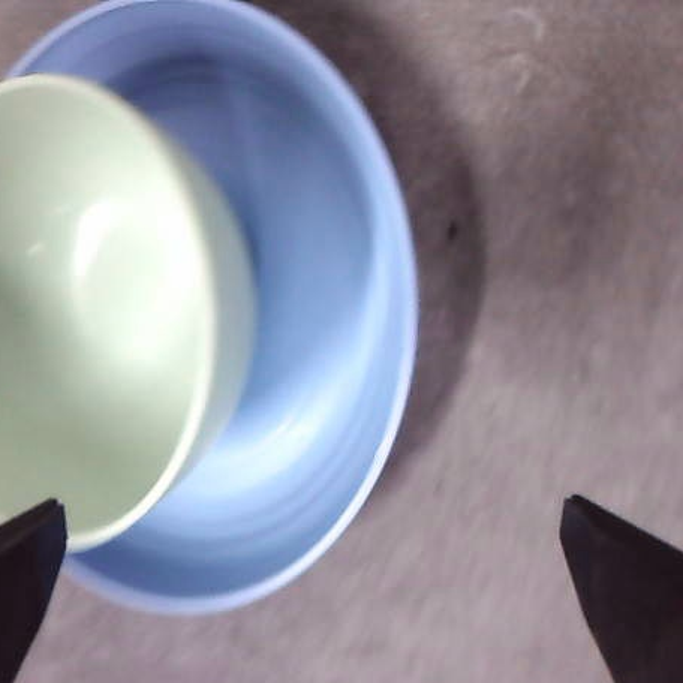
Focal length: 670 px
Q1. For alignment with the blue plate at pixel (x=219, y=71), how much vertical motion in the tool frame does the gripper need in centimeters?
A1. 8.0 cm up

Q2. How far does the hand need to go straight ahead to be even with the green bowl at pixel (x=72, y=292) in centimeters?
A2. 14.9 cm

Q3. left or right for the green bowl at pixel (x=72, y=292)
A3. Left

